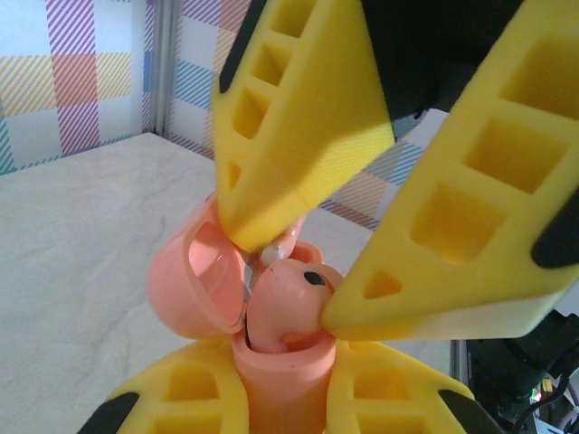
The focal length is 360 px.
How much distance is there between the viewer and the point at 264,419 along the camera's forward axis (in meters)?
0.071

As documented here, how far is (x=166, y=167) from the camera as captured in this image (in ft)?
2.290

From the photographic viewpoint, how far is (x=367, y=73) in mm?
86

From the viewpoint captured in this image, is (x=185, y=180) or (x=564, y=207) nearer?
(x=564, y=207)

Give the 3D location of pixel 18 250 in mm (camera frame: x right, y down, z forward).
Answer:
(-329, 39, 434)

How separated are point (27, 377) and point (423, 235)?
38.8cm

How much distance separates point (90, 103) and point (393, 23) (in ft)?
2.423

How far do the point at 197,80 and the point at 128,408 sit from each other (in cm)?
82.9

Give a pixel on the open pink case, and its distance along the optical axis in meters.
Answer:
(190,280), 0.069 meters

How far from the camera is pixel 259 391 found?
0.224 feet

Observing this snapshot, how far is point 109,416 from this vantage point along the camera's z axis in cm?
5.9

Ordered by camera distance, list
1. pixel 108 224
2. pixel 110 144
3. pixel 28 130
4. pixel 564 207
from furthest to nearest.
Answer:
pixel 110 144, pixel 28 130, pixel 108 224, pixel 564 207

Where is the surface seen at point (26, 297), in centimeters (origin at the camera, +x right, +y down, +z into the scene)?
(-28.1, 8.6, 38.3)

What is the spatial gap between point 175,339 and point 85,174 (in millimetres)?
378

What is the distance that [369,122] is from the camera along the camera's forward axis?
3.80 inches

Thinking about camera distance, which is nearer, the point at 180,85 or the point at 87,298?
the point at 87,298

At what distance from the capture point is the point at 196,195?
2.105 ft

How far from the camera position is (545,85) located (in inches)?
2.04
